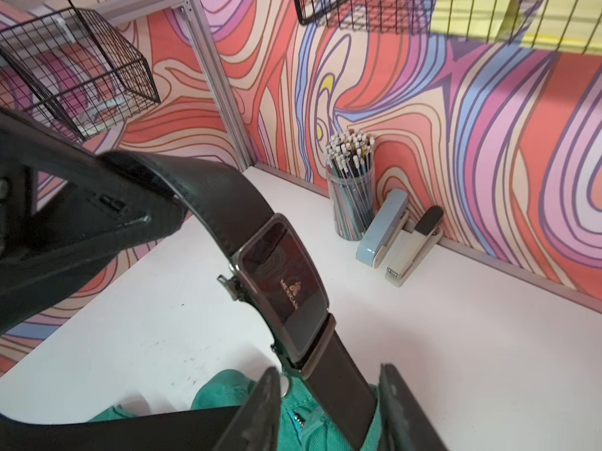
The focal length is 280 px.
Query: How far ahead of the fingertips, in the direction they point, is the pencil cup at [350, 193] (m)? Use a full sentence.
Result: Measured along the approach axis, the fingertips are short of the pencil cup at [350, 193] by 0.392 m.
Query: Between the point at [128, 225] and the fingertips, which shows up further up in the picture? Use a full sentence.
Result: In the picture, the point at [128, 225] appears further up.
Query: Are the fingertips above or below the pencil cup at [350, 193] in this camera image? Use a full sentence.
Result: The fingertips appear below the pencil cup at [350, 193] in the camera image.
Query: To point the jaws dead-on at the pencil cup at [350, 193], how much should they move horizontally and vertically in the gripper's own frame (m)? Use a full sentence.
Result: The in-plane displacement from the gripper axis to the pencil cup at [350, 193] amounts to 0.027 m right and 0.091 m down.
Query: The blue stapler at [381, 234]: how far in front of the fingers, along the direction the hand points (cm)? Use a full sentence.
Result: Along the tool axis, the blue stapler at [381, 234] sits beyond the tool tip by 37.8 cm.
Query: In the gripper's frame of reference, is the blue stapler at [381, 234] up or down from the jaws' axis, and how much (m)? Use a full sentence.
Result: In the gripper's frame, the vertical correction needed to align with the blue stapler at [381, 234] is 0.160 m down.
